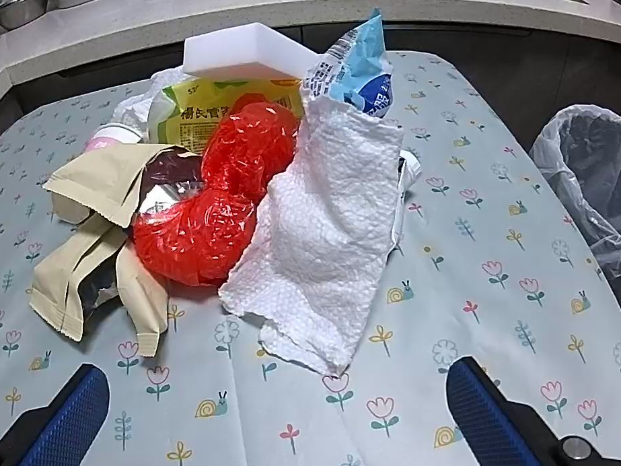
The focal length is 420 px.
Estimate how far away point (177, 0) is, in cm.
62.9
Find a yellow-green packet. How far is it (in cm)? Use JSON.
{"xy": [206, 115], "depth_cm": 34.5}
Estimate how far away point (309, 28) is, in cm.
57.7
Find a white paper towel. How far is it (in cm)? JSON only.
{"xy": [327, 236], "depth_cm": 23.8}
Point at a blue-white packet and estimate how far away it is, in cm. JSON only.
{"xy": [364, 71], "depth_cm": 26.6}
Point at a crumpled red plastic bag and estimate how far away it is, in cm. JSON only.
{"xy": [219, 196], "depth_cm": 26.7}
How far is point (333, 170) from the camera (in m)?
0.230
